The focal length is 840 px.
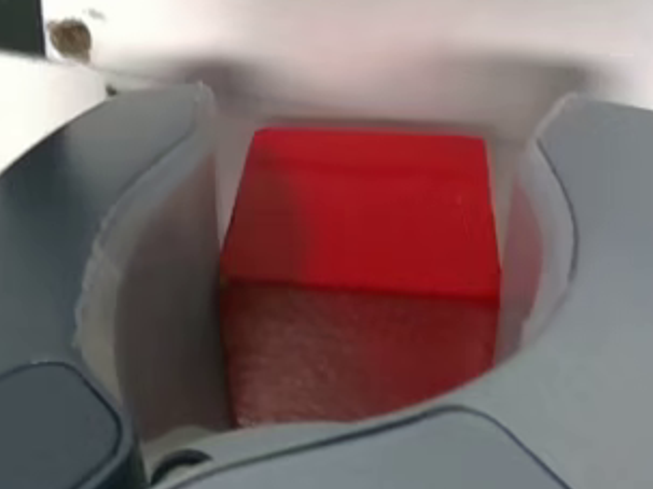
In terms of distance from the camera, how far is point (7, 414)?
0.228 feet

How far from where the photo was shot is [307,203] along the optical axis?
5.24 inches

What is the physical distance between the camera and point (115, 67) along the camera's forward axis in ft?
0.500

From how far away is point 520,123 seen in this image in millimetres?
158

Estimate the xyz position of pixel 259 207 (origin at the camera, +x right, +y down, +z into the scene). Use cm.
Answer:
(-1.1, -0.6, 13.2)

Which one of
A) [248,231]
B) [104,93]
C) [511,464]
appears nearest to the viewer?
[511,464]

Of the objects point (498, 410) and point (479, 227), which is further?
point (479, 227)

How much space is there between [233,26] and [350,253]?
0.161ft

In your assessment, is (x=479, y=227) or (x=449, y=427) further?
(x=479, y=227)

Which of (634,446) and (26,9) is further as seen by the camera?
(26,9)

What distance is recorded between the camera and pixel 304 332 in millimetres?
128

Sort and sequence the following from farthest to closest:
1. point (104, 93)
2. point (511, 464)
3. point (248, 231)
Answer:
point (104, 93), point (248, 231), point (511, 464)

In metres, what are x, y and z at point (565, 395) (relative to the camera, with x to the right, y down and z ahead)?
(0.018, 0.011, 0.068)

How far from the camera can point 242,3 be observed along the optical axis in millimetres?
144

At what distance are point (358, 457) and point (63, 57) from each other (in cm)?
11.4

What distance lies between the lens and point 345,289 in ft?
0.402

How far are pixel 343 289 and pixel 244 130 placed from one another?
5.1cm

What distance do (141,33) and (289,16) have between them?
27 mm

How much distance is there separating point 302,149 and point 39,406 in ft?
0.264

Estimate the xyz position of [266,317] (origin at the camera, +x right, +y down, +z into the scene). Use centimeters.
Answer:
(-0.9, 1.1, 12.7)

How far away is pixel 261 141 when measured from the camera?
14.4 centimetres

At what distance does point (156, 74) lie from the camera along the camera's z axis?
0.153 metres

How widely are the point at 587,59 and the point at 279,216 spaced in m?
0.062
